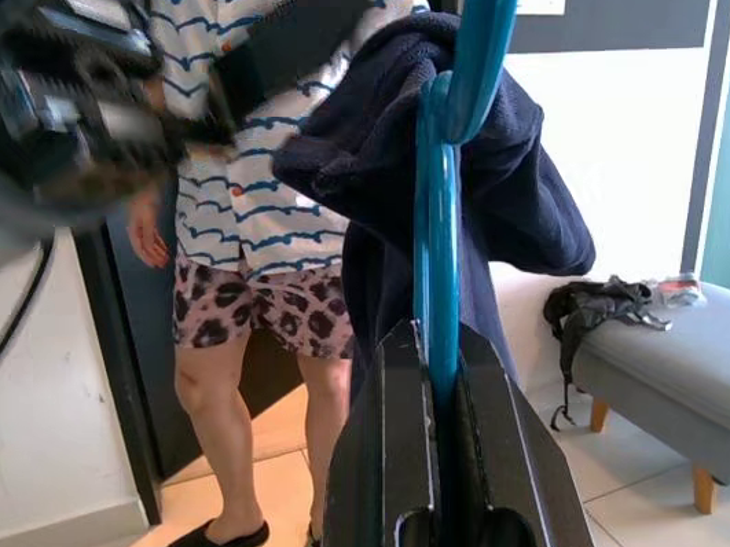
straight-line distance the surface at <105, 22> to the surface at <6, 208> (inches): 2.5
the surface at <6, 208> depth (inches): 6.7
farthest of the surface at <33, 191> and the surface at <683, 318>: surface at <683, 318>
